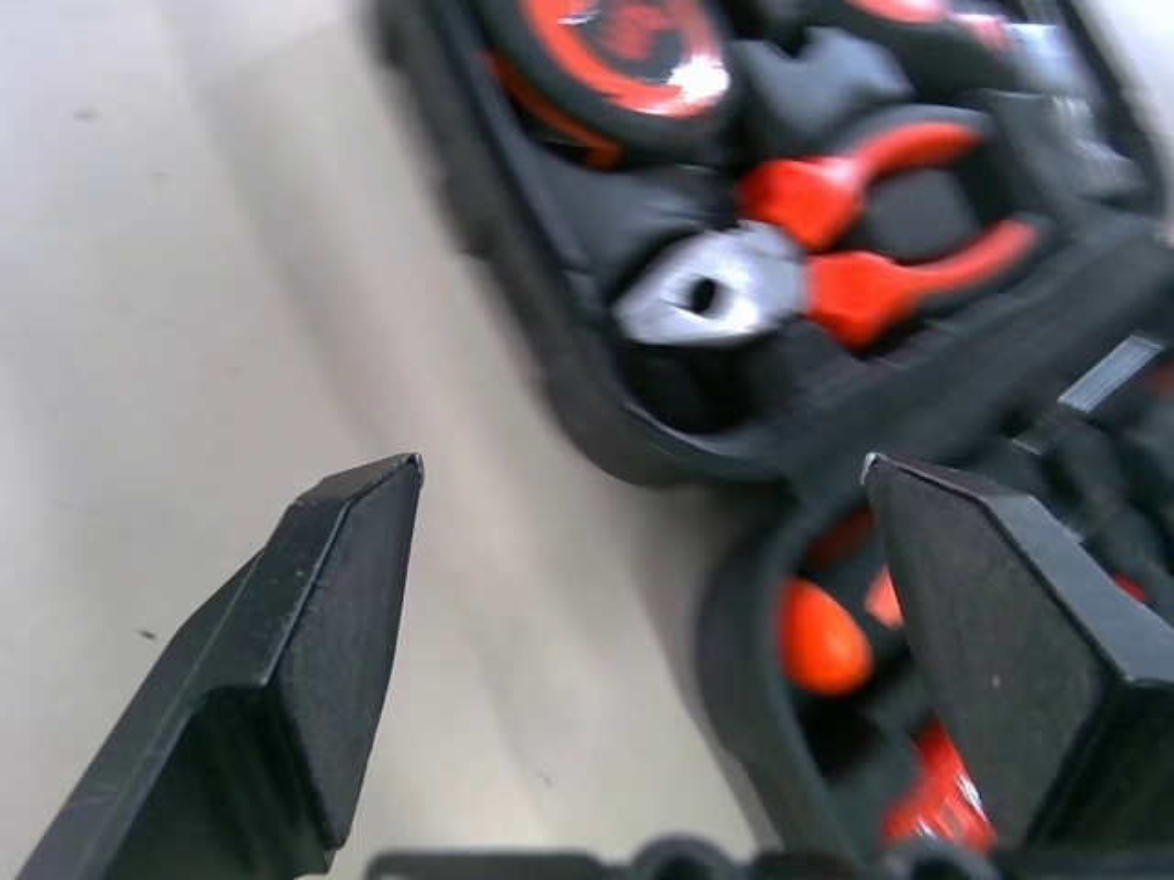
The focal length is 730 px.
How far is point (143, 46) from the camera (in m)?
0.132
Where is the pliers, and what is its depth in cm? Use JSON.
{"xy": [723, 288], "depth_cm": 14.3}
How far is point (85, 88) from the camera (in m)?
0.126
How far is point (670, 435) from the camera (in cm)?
12.8
